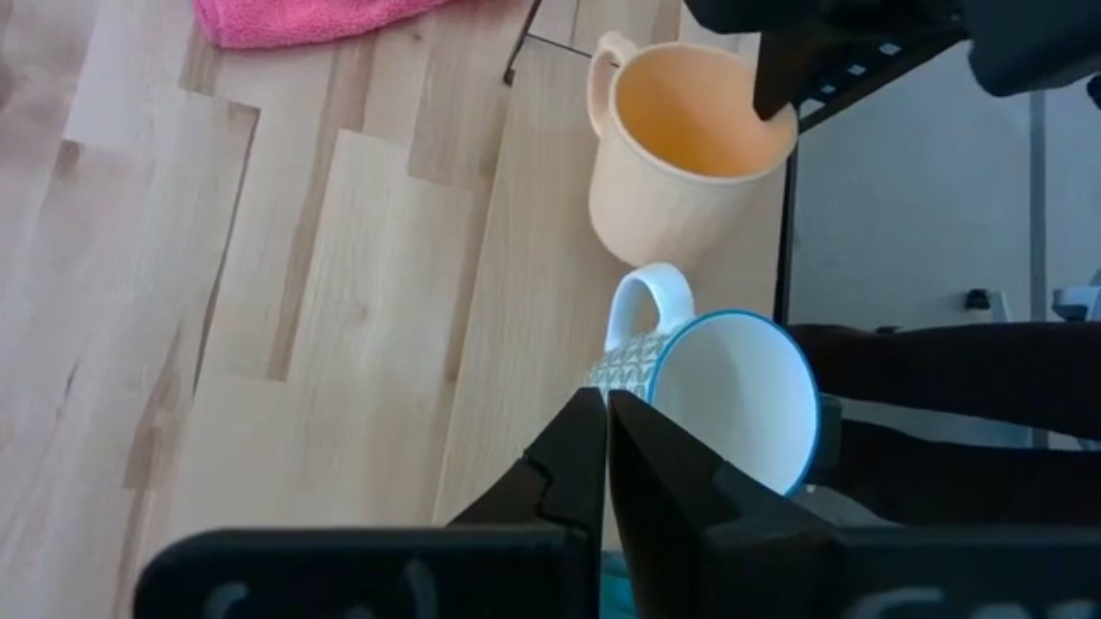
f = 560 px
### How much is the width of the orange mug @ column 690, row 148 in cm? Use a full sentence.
From the image, the width of the orange mug @ column 690, row 148 is estimated at 8.2 cm.

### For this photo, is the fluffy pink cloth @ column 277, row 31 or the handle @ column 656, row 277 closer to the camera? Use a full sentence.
When the fluffy pink cloth @ column 277, row 31 and the handle @ column 656, row 277 are compared by distance to the camera, the closer is the handle.

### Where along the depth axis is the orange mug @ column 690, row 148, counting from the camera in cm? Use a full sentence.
The picture puts the orange mug @ column 690, row 148 at a depth of 28.4 cm.

